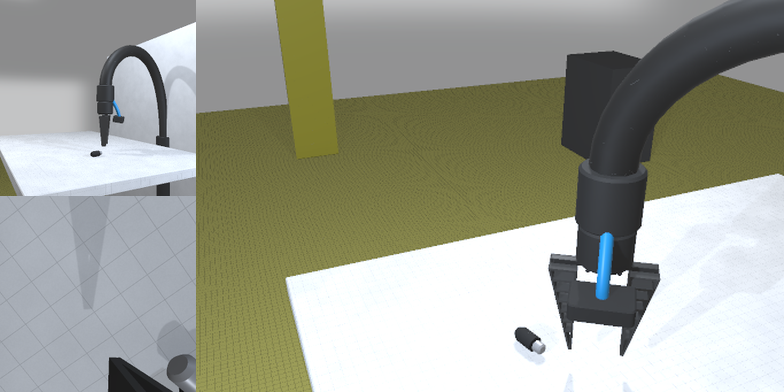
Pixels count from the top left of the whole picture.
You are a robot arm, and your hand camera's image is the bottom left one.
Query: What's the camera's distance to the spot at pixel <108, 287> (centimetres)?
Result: 12.5 cm
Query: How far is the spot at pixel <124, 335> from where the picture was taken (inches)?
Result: 5.2 in
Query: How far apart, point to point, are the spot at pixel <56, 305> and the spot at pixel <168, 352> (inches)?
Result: 2.3 in
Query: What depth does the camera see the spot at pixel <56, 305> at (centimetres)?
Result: 12.0 cm
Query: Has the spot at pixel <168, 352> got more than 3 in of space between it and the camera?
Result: Yes
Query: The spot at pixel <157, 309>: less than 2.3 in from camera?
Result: No
